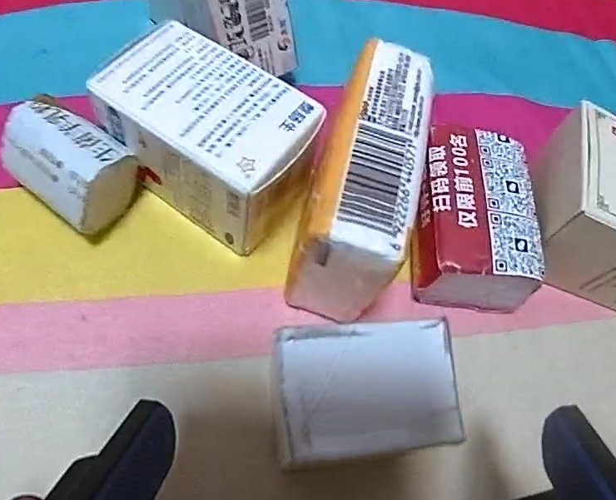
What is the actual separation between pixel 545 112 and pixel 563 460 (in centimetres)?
17.7

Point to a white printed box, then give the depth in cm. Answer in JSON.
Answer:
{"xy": [206, 133], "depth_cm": 13.3}

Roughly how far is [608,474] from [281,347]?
73 mm

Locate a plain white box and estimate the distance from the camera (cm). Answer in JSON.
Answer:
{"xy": [364, 390], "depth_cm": 11.1}

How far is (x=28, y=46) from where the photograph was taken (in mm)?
187

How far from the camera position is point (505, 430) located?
150 mm

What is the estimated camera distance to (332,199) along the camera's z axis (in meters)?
0.117

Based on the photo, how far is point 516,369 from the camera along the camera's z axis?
16.0 cm

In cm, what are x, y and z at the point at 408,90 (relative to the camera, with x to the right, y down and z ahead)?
(2.7, -4.5, 13.7)

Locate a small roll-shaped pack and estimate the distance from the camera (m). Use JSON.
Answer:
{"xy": [64, 161], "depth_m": 0.135}

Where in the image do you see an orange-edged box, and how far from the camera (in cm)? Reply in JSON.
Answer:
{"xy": [364, 180], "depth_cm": 12.1}

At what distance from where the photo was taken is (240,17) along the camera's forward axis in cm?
16.0

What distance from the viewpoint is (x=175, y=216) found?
164mm

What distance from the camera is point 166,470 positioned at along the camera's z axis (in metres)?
0.101

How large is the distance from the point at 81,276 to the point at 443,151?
0.121m

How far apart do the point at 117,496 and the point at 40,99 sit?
124 millimetres

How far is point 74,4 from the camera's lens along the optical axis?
0.200 m

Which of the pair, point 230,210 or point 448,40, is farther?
point 448,40

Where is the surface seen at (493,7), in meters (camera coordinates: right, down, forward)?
(0.099, -0.136, 0.248)

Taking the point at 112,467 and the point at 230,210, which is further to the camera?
the point at 230,210

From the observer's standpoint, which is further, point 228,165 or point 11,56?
point 11,56

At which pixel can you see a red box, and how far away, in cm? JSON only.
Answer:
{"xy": [479, 210], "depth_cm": 14.9}
